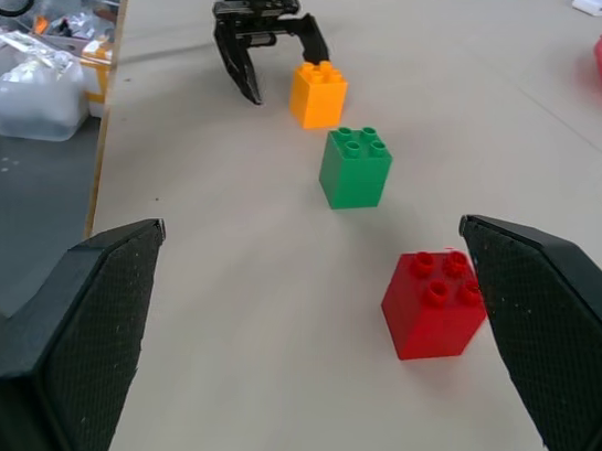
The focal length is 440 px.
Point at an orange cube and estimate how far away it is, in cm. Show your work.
Location: (319, 86)
Edges: (319, 64), (319, 127)
Apparent size = 127 − 64 = 63 px
Real size ≈ 4.7 cm
Depth = focal length × real size / apparent size = 440 × 4.7 / 63 = 32.8 cm
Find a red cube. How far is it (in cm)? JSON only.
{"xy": [432, 303], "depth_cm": 17.4}
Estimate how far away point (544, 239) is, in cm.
7.8
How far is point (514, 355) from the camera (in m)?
0.081
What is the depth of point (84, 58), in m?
1.231
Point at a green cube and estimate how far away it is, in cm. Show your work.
Location: (357, 162)
Edges: (355, 130), (355, 206)
Apparent size = 206 − 130 = 76 px
Real size ≈ 4.6 cm
Depth = focal length × real size / apparent size = 440 × 4.6 / 76 = 26.6 cm
